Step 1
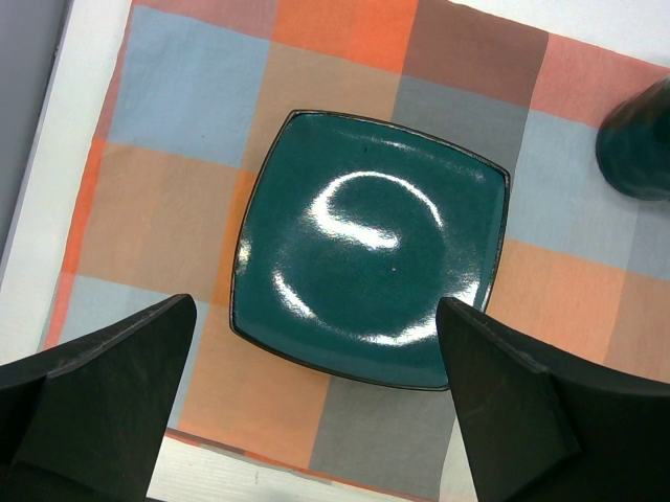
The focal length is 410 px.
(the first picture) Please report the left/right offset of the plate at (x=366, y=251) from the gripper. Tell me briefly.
Looks like 0.031 metres to the right.
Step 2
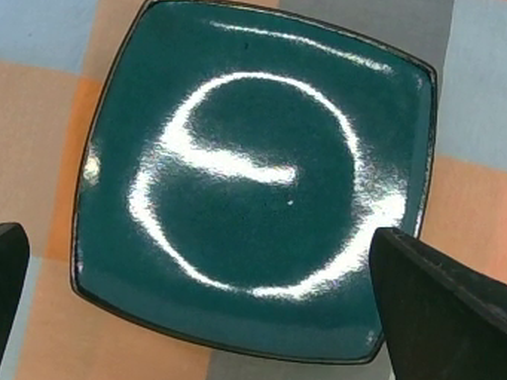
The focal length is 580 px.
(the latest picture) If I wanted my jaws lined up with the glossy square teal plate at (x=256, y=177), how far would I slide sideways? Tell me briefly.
Something like 0.025 metres to the right.
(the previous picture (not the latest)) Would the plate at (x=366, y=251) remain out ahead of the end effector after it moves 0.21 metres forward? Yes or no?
no
